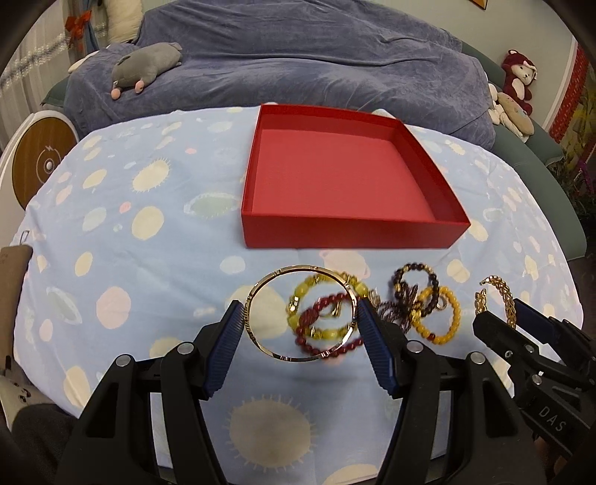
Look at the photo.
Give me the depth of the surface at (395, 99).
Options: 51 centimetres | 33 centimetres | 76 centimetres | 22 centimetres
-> 76 centimetres
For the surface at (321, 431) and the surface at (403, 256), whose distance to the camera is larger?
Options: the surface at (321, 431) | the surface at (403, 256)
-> the surface at (403, 256)
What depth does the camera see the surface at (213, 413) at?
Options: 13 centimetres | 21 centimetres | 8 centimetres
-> 13 centimetres
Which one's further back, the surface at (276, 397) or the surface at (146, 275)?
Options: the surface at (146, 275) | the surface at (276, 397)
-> the surface at (146, 275)
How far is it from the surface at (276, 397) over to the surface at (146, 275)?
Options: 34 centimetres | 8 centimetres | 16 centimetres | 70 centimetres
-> 16 centimetres
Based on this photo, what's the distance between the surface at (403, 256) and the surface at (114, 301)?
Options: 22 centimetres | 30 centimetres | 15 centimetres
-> 30 centimetres
